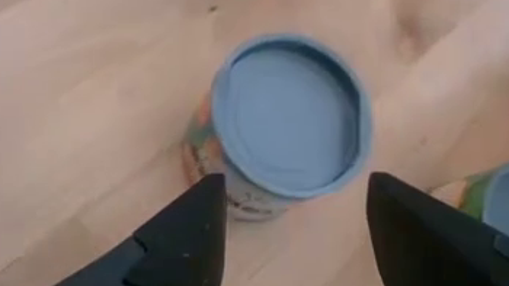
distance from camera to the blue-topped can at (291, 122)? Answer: 17.3 centimetres.
